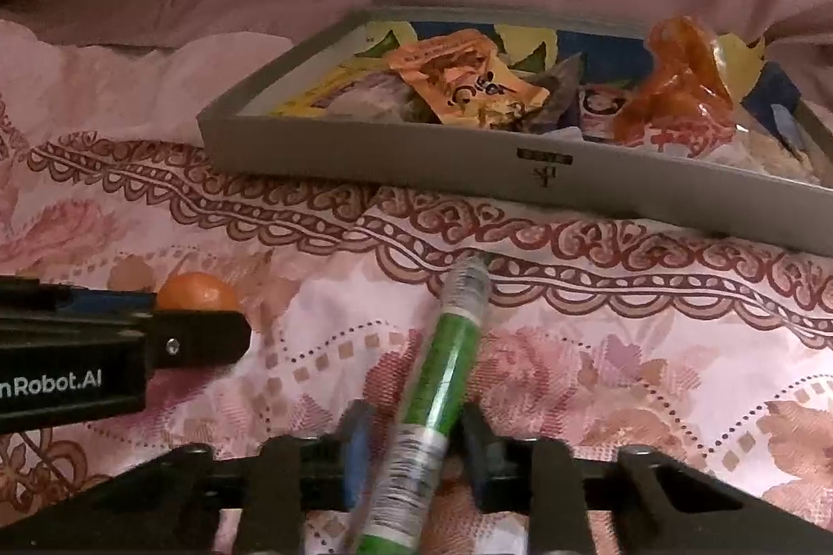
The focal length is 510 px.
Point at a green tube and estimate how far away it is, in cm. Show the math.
Pixel: (430, 407)
Opposite edges: (402, 399), (457, 417)
Size in pixels = sqrt((457 - 402)^2 + (417 - 399)^2) = 58 px
Real size ≈ 1.5 cm
Distance from the camera = focal length * real size / size in pixels = 510 * 1.5 / 58 = 13.2 cm
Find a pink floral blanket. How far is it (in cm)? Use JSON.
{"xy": [803, 379], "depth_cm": 14.1}
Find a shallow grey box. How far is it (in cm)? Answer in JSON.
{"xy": [601, 178], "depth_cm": 20.4}
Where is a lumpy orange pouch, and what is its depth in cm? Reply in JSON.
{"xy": [460, 76], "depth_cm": 25.0}
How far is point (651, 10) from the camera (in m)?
0.360
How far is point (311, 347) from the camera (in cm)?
18.1
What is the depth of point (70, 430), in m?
0.159
